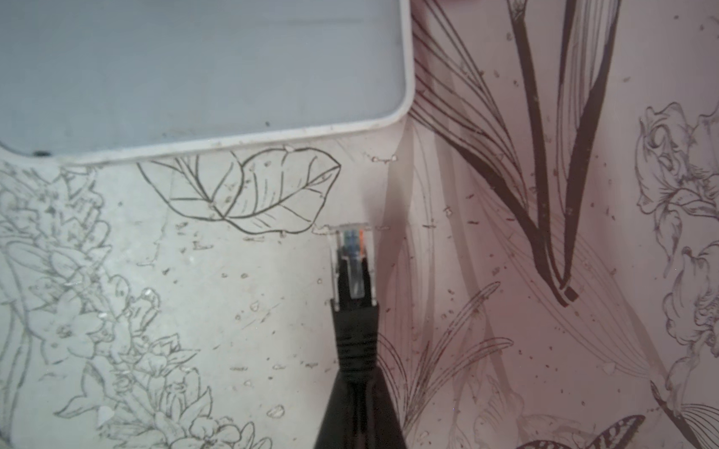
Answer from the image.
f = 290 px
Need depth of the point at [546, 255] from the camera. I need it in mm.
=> 133 millimeters.
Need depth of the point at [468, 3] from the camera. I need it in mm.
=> 103 millimeters.
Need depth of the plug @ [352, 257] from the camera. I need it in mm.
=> 76 millimeters.
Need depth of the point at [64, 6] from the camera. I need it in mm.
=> 74 millimeters.
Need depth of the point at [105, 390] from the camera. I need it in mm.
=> 97 millimeters.
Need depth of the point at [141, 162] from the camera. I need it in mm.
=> 87 millimeters.
